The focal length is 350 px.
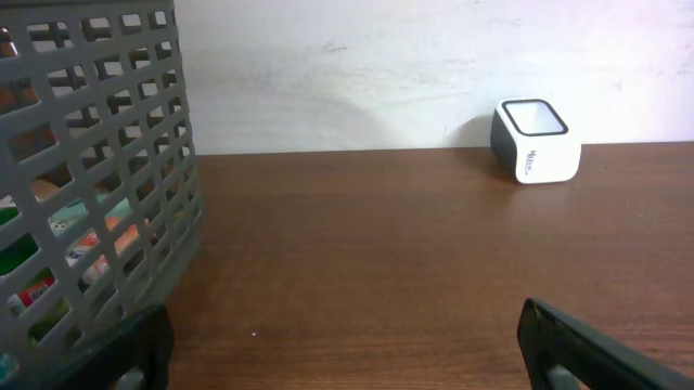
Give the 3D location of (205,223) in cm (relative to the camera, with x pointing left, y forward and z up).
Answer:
(17.9, 44.0, -3.5)

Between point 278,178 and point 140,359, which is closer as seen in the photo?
point 140,359

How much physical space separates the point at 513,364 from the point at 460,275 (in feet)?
0.32

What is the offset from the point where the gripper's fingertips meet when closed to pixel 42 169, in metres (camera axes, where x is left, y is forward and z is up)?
(0.152, 0.079, 0.047)

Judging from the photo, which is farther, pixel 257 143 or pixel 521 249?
pixel 257 143

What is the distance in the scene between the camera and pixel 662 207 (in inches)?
16.98

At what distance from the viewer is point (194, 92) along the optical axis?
59.0 cm

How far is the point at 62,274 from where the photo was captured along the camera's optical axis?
0.19m

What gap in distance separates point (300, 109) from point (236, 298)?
36.3 cm

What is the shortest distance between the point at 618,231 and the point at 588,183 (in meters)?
0.11

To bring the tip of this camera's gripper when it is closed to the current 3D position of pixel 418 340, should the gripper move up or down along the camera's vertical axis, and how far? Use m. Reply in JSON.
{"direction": "down", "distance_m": 0.083}

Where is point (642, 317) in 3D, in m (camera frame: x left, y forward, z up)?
(-0.247, 0.293, -0.103)

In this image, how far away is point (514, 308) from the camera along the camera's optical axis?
307 mm

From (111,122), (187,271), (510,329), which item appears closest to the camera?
(111,122)

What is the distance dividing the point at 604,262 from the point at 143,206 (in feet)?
1.40

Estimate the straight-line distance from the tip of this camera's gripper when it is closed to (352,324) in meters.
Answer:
0.22

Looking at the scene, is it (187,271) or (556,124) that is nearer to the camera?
(187,271)

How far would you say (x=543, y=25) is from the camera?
51.7 centimetres

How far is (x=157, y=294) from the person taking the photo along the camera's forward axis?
304mm

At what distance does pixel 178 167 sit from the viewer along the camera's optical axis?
12.13 inches

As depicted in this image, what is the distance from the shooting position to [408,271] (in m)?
0.35

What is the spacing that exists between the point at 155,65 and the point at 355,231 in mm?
257

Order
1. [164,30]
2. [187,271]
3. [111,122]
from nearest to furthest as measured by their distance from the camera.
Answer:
[111,122] < [164,30] < [187,271]

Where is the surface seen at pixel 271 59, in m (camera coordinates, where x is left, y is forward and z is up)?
(0.122, 0.559, 0.217)

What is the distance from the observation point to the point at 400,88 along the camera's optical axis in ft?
1.88

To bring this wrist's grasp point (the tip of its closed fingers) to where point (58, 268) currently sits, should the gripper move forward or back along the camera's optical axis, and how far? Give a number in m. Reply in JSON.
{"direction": "forward", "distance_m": 0.094}

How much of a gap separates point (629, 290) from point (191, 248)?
1.395 ft
